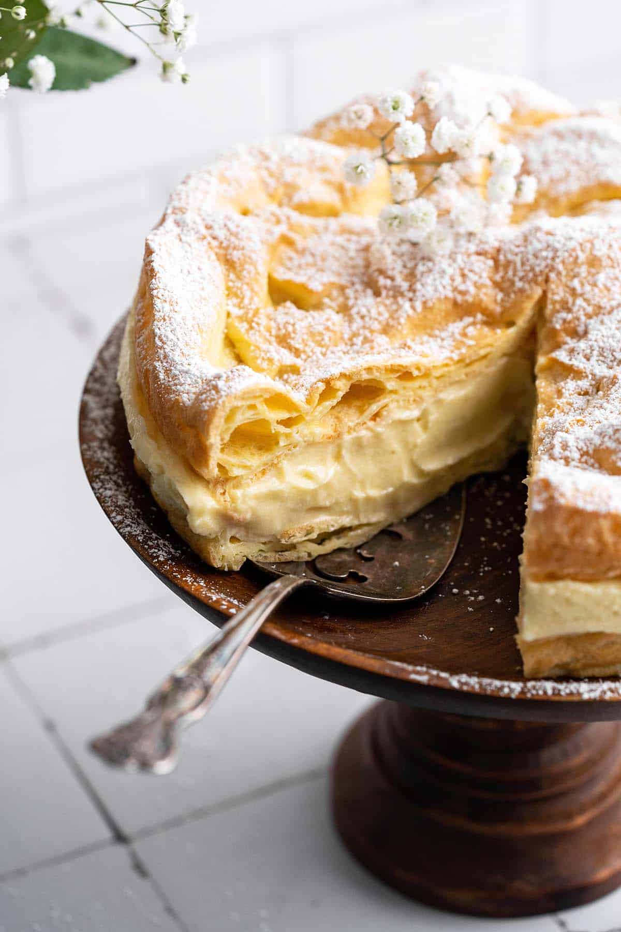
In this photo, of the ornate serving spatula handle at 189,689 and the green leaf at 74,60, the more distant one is the green leaf.
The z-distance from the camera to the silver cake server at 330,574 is 71.8 cm.
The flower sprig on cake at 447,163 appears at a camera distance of 78.0 cm.
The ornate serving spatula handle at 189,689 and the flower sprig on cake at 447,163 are 29.9 cm apart.
